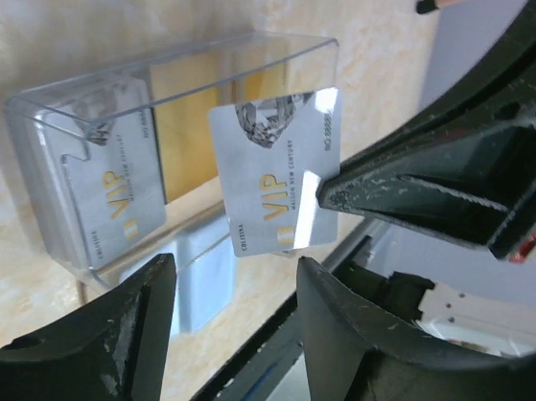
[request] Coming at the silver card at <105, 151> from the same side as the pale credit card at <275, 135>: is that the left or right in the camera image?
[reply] right
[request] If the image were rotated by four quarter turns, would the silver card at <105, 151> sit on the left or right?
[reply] left
